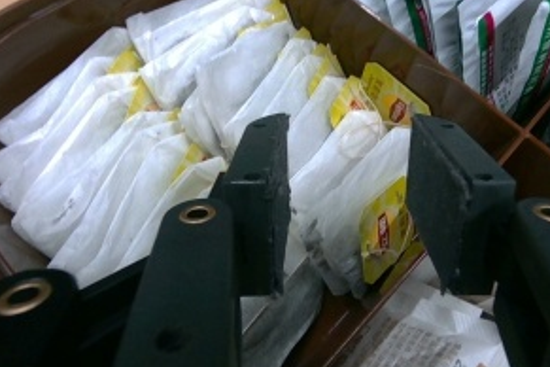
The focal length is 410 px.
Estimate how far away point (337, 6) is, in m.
0.149
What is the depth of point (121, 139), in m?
0.128
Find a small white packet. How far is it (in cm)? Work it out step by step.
Pixel: (27, 116)
Edge pixels: (0, 140), (128, 34)
Span in the image = √((128 − 0)² + (140 − 34)²) = 166 px
True span ≈ 5.2 cm
Distance = focal length × true span / span in the image = 410 × 5.2 / 166 = 12.8 cm
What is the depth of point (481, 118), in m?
0.131
